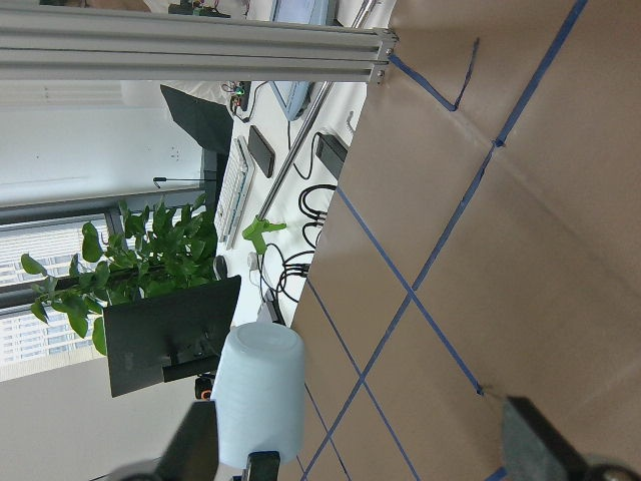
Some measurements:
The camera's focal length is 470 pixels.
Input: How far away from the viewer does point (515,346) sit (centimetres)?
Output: Point (515,346) sits about 51.3 cm away.
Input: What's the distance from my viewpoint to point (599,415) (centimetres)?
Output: The depth is 43.8 cm.
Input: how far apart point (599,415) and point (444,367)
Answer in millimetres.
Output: 209 mm
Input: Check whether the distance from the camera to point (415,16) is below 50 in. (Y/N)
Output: Y
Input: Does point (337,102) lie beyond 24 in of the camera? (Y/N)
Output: Y
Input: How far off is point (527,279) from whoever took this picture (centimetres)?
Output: It's 48.4 cm away.
